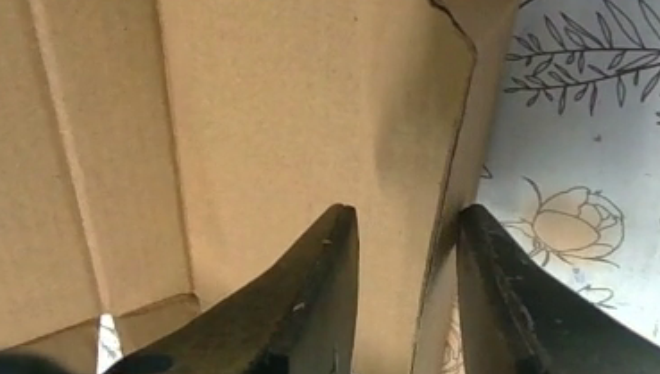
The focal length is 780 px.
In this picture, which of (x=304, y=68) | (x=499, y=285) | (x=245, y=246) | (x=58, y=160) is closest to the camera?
(x=499, y=285)

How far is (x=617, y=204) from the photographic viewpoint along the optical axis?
13.9cm

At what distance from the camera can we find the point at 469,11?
110mm

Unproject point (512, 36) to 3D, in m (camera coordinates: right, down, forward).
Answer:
(0.032, -0.026, 0.132)

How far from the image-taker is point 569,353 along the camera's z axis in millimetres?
77

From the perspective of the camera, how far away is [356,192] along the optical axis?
0.164 m

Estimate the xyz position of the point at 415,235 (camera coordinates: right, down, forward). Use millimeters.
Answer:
(18, 10, 159)

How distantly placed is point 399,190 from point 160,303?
9.3 cm

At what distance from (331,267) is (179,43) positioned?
0.260 ft

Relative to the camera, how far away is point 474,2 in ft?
0.366

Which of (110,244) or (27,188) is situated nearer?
(27,188)

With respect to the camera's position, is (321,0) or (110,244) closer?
(321,0)

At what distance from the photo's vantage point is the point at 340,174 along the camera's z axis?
163mm

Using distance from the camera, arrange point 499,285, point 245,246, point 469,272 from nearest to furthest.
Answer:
point 499,285 → point 469,272 → point 245,246

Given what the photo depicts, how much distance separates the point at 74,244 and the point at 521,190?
0.108m

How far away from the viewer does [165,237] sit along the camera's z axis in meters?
0.207

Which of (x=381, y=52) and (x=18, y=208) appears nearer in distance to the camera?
(x=381, y=52)

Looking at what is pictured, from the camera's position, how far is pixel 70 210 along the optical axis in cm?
18.6

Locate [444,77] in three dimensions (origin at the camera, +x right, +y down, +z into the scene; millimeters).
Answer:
(20, -19, 130)

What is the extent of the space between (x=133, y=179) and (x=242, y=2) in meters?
0.059

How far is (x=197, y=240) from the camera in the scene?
8.20 inches

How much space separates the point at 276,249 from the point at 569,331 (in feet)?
0.374

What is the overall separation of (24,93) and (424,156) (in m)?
0.083
